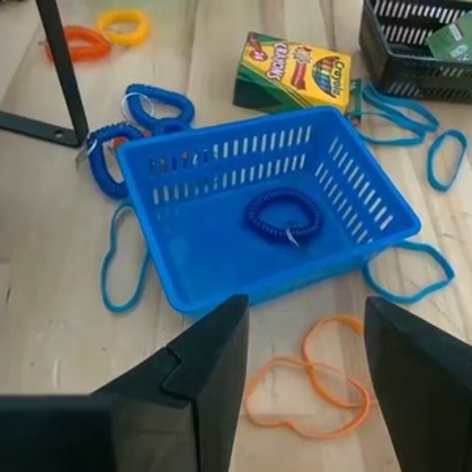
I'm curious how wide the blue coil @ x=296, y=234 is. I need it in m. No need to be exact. 0.06
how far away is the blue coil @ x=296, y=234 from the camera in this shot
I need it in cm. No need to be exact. 29
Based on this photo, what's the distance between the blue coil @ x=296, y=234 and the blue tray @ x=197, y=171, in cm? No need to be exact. 8
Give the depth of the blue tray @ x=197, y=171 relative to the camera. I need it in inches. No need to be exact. 11
